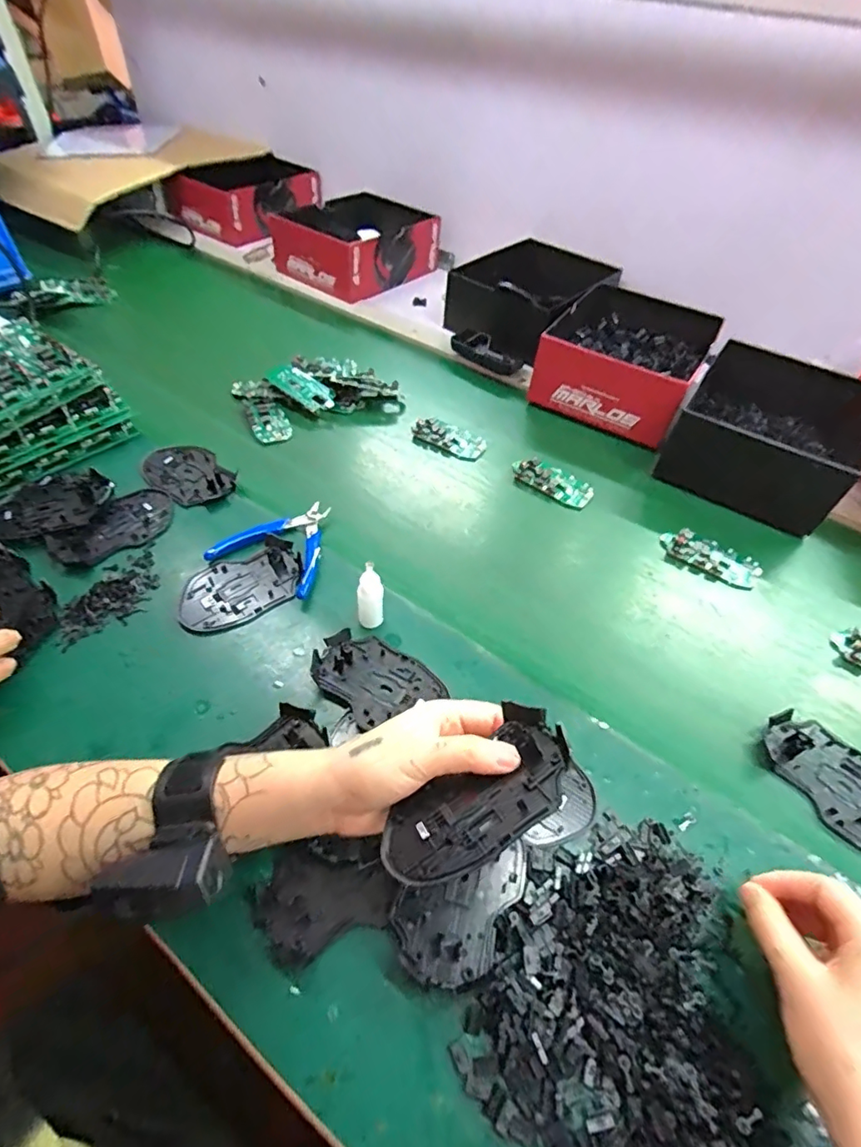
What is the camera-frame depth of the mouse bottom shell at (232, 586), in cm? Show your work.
Opposite edges: (178, 617), (302, 561)
Real size parallel to the image plane: about 12.6 cm
Size in pixels = sqrt((302 - 178)^2 + (617 - 561)^2) = 136 px
Focal length: about 530 px
Depth = focal length * real size / size in pixels = 530 * 12.6 / 136 = 49.1 cm
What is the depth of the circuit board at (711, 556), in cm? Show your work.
Opposite edges: (659, 537), (758, 580)
Real size parallel to the image plane: about 11.3 cm
Size in pixels = sqrt((758 - 659)^2 + (580 - 537)^2) = 108 px
Depth = focal length * real size / size in pixels = 530 * 11.3 / 108 = 55.5 cm
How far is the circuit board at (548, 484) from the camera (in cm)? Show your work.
Opposite edges: (514, 464), (590, 501)
Real size parallel to the image plane: about 10.1 cm
Size in pixels = sqrt((590 - 514)^2 + (501 - 464)^2) = 85 px
Depth = focal length * real size / size in pixels = 530 * 10.1 / 85 = 63.0 cm
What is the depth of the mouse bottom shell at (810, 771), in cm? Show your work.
Opposite edges: (762, 732), (860, 835)
Real size parallel to the image plane: about 11.2 cm
Size in pixels = sqrt((860 - 762)^2 + (835 - 732)^2) = 142 px
Depth = focal length * real size / size in pixels = 530 * 11.2 / 142 = 41.8 cm
